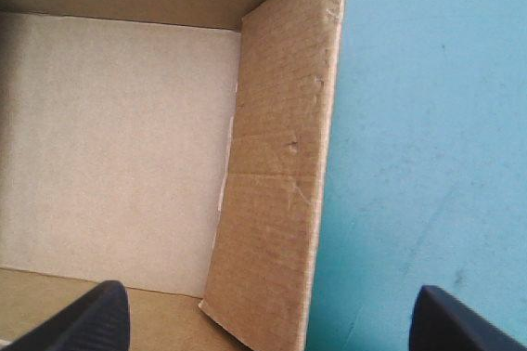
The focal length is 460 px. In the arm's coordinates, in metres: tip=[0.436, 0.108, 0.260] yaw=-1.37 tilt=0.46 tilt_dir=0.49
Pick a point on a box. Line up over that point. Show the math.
Box: at (151, 153)
Going straight down, the gripper lands at: (291, 284)
Offset right in the image ≈ -0.103 m
Offset up in the image ≈ 0.073 m
Image right, in the arm's axes = (cos(yaw), sin(yaw)) = (cos(-1.37), sin(-1.37)) = (0.199, -0.980)
Image up, in the arm's axes = (-sin(yaw), cos(yaw)) = (0.980, 0.199)
Move = offset right × image right + offset up × image up = -0.103 × (0.199, -0.980) + 0.073 × (0.980, 0.199) = (0.051, 0.115) m
Goal = tip + move = (0.436, 0.108) + (0.051, 0.115) = (0.487, 0.223) m
Length of the move = √(0.051² + 0.115²) = 0.126 m
Lined up to begin with (within 0.02 m)? 0.126 ≥ 0.02, so no
